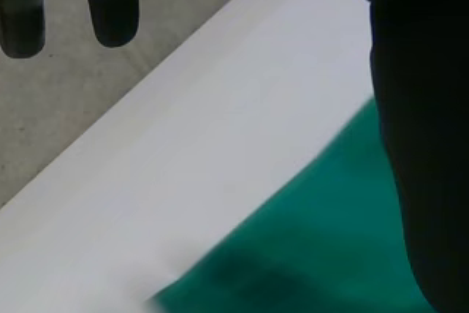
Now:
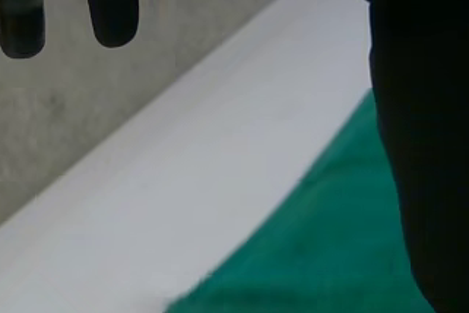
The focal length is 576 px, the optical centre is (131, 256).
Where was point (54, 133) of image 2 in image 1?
out of view
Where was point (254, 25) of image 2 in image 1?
out of view
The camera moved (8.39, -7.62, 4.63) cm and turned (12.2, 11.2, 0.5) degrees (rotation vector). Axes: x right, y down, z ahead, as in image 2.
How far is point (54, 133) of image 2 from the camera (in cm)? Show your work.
In image 1: out of view, so can't triangulate
Estimated depth: about 69.5 cm
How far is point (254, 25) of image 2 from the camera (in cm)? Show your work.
In image 1: out of view, so can't triangulate
Estimated depth: about 80.6 cm
